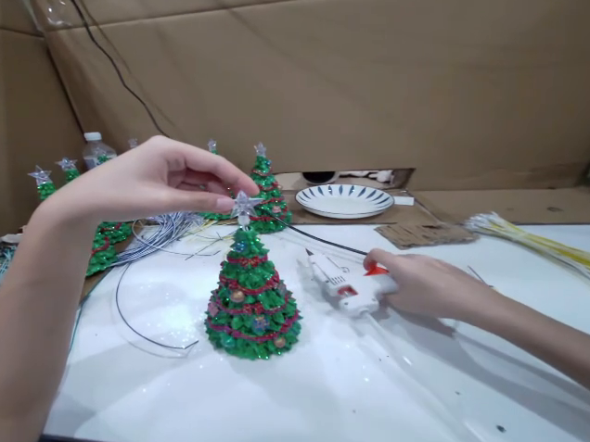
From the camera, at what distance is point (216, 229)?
1.743 feet

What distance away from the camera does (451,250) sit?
1.594 feet

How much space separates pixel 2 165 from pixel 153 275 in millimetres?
339

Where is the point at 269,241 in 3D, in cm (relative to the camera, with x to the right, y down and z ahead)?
(-4.5, 4.6, 50.1)

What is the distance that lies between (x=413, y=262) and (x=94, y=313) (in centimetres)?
37.0

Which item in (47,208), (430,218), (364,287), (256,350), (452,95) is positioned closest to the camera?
(47,208)

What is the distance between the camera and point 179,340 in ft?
0.954

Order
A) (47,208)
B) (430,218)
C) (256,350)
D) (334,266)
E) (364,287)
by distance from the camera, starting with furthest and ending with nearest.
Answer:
(430,218), (334,266), (364,287), (256,350), (47,208)

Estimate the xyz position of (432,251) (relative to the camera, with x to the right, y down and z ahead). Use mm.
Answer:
(191, 58, 483)

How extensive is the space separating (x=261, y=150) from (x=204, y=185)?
270 mm

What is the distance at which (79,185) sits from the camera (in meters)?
0.148

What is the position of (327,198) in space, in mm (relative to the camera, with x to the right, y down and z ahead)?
(62, -62, 644)

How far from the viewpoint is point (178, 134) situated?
59.5cm

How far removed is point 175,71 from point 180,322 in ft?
1.962

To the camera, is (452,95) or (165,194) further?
(452,95)

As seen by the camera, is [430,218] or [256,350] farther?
[430,218]

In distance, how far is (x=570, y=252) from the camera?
47.9 centimetres

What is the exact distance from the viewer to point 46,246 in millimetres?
148

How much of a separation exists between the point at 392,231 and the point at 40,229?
0.494 m

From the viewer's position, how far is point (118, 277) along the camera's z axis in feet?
1.244

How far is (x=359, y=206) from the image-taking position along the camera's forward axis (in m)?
0.618

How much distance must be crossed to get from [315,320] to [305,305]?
2.8cm

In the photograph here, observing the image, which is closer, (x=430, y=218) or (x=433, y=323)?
(x=433, y=323)
